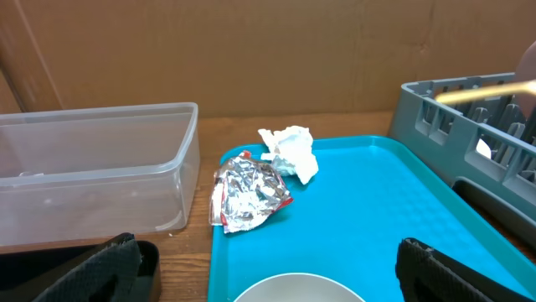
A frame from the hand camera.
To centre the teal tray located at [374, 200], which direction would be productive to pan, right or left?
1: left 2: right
2
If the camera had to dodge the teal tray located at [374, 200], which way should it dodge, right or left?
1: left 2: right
1
